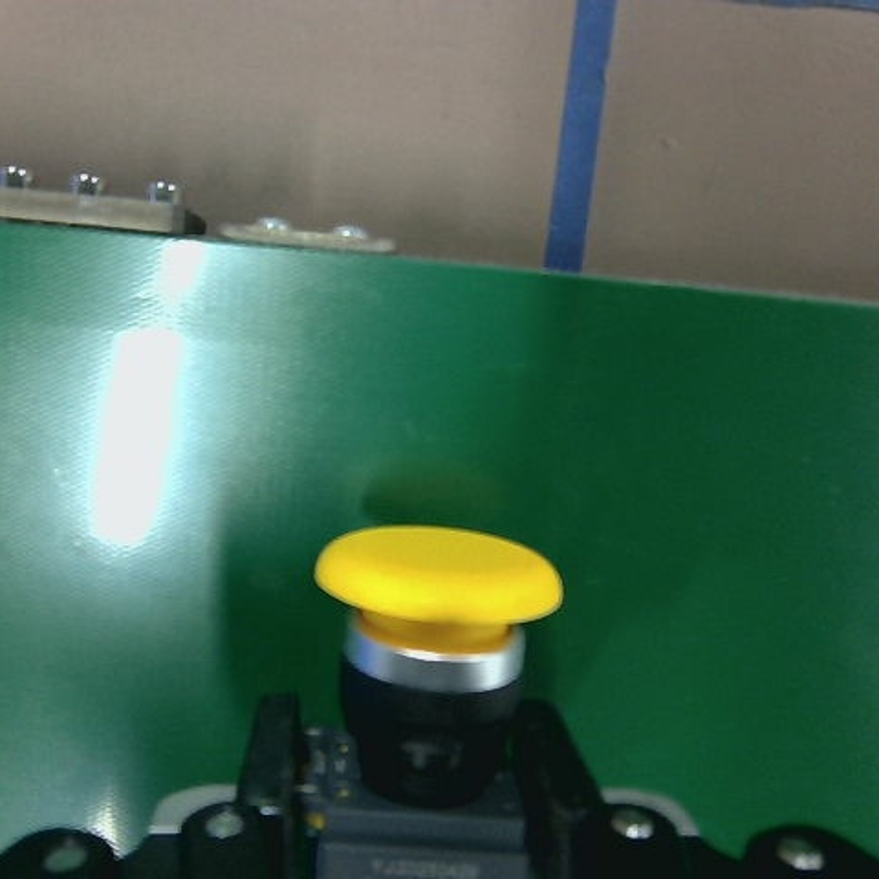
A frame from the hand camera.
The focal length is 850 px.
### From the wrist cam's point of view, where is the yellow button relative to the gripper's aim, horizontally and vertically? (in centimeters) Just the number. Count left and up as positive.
-0.1, 3.6

